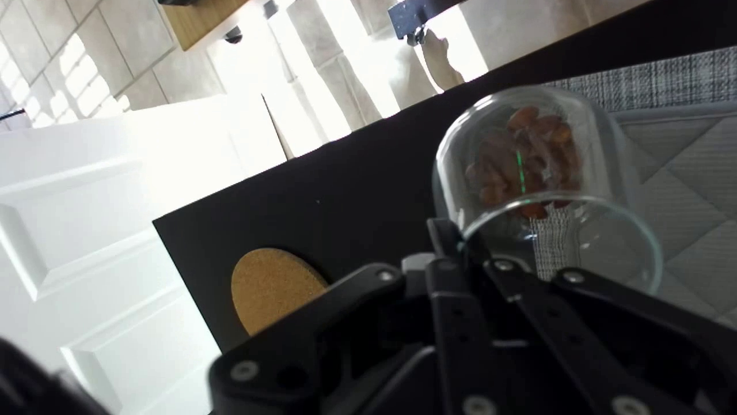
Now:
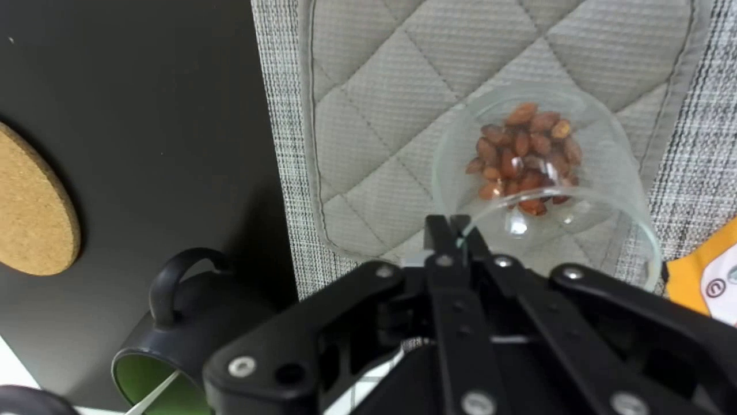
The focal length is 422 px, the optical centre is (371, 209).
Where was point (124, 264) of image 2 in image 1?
hidden
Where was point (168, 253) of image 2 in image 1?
hidden
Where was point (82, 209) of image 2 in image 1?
hidden
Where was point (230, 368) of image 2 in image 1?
on the gripper
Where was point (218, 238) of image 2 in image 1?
hidden
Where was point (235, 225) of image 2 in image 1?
hidden
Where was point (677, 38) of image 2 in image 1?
out of view
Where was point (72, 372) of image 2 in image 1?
out of view
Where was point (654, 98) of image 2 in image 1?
out of view
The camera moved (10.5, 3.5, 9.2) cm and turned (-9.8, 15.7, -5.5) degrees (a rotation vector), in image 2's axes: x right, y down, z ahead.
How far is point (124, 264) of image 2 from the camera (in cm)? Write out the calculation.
Same point in image 1: hidden, so can't triangulate
Depth ~ 42.2 cm
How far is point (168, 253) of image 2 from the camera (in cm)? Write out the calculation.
Same point in image 1: hidden, so can't triangulate
Depth ~ 39.6 cm
